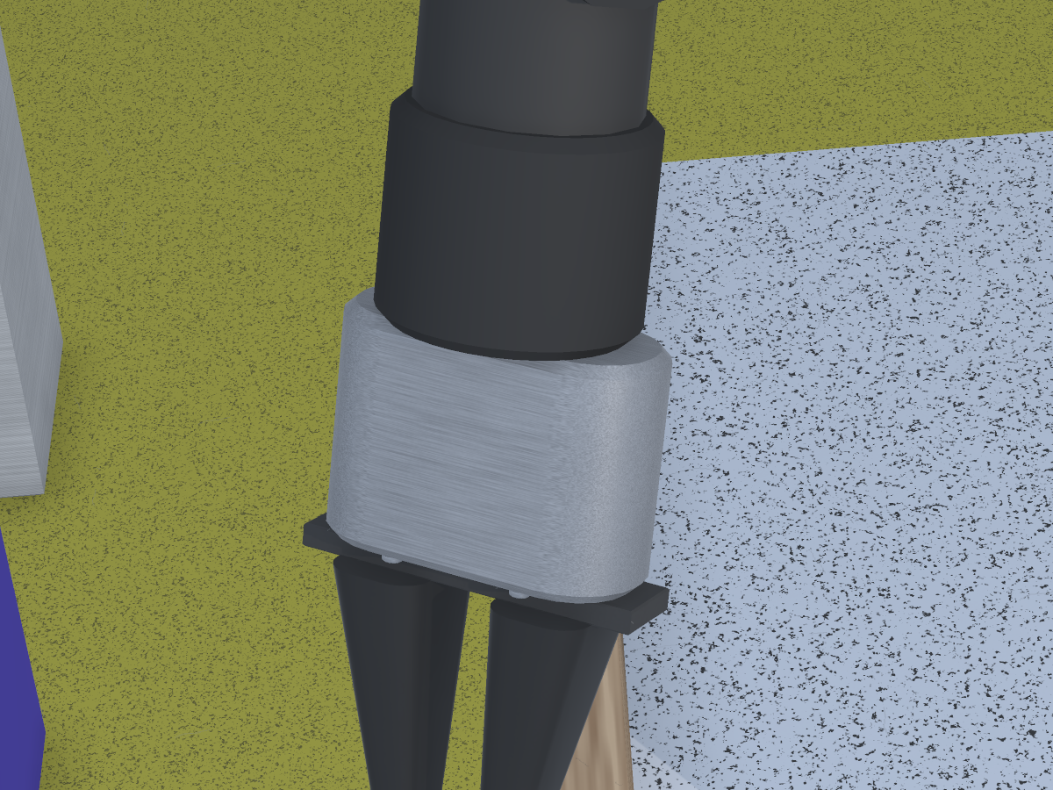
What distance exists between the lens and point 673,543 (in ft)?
4.002

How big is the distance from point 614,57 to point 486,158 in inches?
1.43

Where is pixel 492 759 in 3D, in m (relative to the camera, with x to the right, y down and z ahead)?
(-0.008, 0.086, 0.858)

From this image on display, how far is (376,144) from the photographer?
2827mm

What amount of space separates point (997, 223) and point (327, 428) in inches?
48.96

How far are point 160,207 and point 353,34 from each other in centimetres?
26.9

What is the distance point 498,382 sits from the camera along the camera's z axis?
826 millimetres

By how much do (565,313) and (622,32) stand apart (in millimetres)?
64

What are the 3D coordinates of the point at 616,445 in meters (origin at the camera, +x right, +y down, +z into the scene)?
(0.020, 0.011, 0.824)

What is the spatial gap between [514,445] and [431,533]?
3.2 centimetres

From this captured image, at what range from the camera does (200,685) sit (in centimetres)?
234.7

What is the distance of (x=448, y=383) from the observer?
0.832 m

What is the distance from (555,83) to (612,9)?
0.021 metres

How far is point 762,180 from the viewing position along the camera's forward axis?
138.3cm

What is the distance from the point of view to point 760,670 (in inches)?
45.95

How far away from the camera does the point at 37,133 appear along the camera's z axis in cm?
287.7

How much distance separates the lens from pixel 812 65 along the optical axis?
2.865m

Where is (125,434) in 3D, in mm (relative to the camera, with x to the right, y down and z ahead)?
(-284, 28, 2562)
